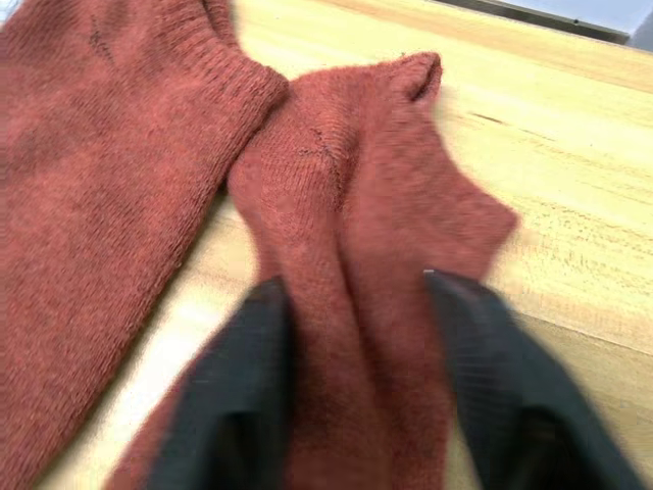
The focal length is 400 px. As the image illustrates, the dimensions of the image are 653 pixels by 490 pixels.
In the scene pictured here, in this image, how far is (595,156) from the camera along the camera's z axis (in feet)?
0.487

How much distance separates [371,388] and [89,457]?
0.067m

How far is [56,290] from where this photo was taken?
0.098m

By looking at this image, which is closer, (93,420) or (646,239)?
(93,420)

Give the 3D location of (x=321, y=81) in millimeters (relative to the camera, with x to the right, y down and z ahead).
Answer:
(-1, -52, 128)

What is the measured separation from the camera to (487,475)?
0.228 feet

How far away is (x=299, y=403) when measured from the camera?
0.081m

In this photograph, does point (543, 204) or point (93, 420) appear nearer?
point (93, 420)

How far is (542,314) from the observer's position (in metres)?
0.123

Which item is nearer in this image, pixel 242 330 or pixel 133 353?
pixel 242 330

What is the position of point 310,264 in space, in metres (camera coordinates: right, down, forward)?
(-0.004, 0.005, 0.095)

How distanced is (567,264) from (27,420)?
0.161 meters

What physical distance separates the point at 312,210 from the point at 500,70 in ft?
0.387

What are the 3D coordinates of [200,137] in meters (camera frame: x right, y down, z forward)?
(-0.038, -0.031, 0.119)

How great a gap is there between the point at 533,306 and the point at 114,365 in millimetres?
120

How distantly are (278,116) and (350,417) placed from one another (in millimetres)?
88

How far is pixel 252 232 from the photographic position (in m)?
0.108

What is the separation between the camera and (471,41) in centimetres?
17.4

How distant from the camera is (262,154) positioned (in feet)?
0.379

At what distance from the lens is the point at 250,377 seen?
6.5 centimetres

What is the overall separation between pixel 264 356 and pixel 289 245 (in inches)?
1.36
